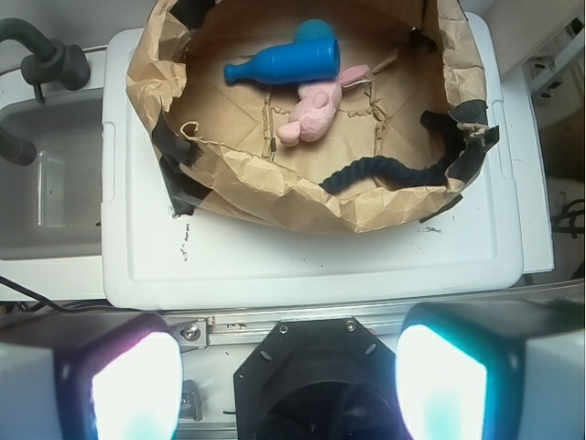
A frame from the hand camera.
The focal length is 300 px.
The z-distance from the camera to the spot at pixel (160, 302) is 30.3 centimetres.
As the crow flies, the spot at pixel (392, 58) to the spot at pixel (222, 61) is 17.4 centimetres.
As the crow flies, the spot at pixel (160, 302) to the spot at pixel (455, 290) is 30.1 centimetres.
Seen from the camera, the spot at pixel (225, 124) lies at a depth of 30.3 centimetres.
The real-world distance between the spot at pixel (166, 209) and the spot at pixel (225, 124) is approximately 10.6 centimetres.
